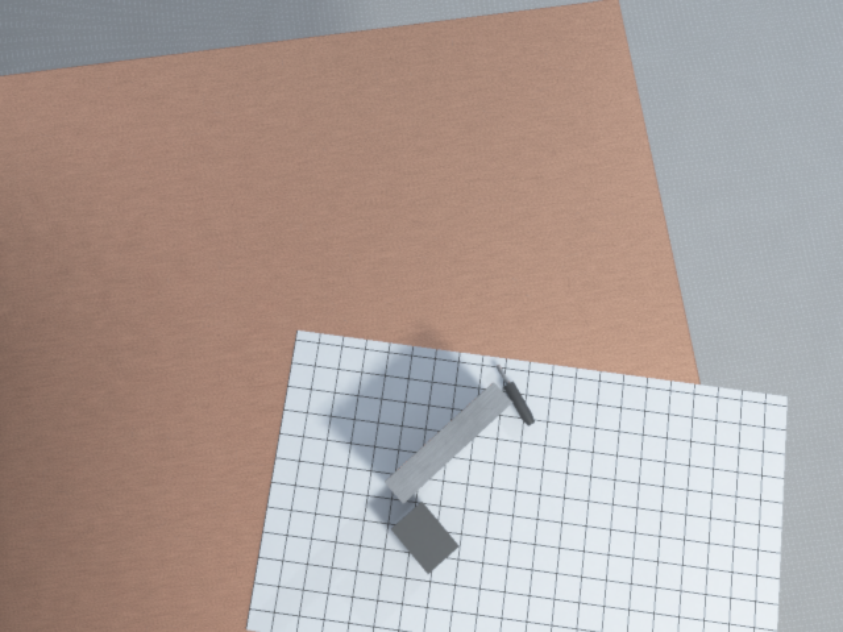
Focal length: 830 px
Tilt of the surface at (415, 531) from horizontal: 0°
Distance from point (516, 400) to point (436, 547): 5.2 inches
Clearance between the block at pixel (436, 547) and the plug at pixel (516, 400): 4.1 inches
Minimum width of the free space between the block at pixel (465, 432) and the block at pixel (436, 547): 0.3 inches
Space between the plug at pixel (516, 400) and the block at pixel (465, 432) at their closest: 0.4 inches
